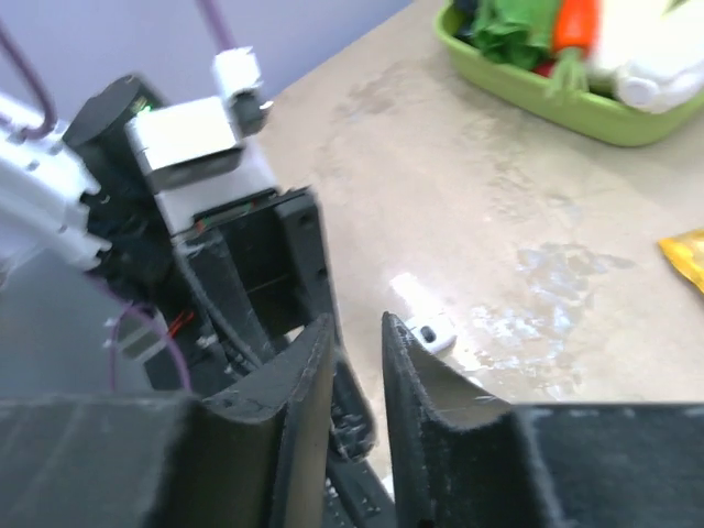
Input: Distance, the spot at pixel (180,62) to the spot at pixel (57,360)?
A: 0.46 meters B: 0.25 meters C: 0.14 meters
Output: A: 0.46 meters
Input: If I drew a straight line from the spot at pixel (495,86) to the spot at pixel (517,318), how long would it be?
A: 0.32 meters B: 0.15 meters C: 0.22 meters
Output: A: 0.32 meters
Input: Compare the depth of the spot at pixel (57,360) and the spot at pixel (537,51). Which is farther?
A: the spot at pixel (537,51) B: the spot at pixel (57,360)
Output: B: the spot at pixel (57,360)
